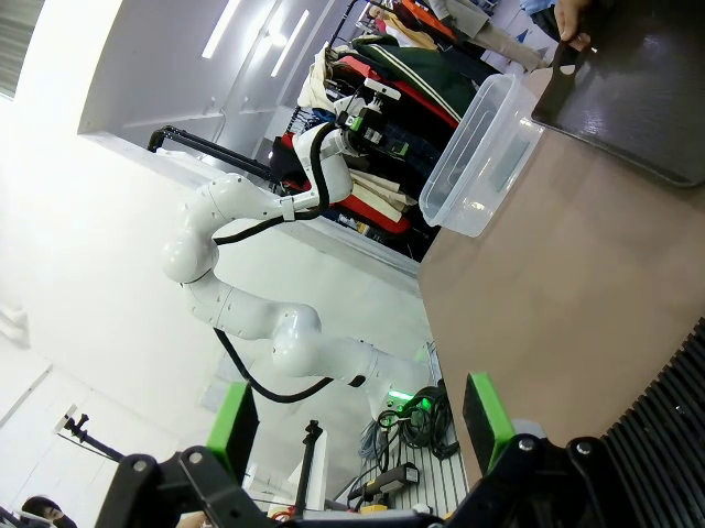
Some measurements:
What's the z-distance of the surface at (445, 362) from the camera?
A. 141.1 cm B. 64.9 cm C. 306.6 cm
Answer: B.
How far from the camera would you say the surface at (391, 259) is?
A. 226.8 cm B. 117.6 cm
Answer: A.
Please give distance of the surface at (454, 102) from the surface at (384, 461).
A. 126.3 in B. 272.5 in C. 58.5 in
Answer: C.
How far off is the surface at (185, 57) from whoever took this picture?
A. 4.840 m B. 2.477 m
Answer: B.
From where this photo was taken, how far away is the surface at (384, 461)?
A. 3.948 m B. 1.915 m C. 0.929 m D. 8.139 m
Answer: C.
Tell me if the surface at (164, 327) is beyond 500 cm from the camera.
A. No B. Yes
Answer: A.
